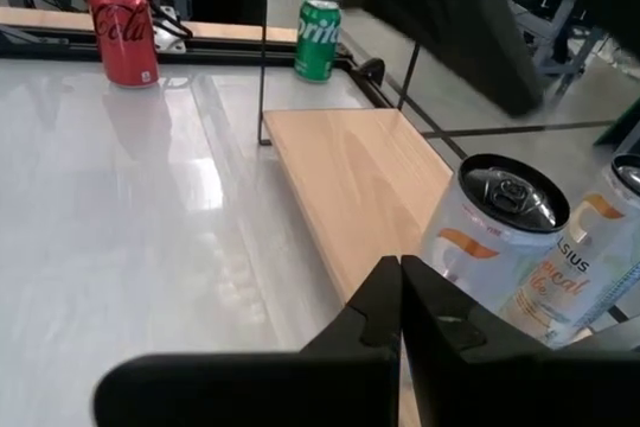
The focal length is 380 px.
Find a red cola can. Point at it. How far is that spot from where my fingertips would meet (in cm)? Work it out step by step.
Where the fingertips would meet: pixel (401, 276), depth: about 10.9 cm
Red cola can: pixel (123, 30), depth: about 47.7 cm
Forward = object depth - fingertip depth = 47.7 - 10.9 = 36.8 cm
Right of the fingertips: about -31.3 cm
Down from the fingertips: about -24.6 cm
Straight-line distance = sqrt(forward^2 + right^2 + down^2) = sqrt(36.8^2 + (-31.3)^2 + (-24.6)^2) = 54.2 cm
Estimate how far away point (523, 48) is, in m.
0.117
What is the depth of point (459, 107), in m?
2.828
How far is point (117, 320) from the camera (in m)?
0.295
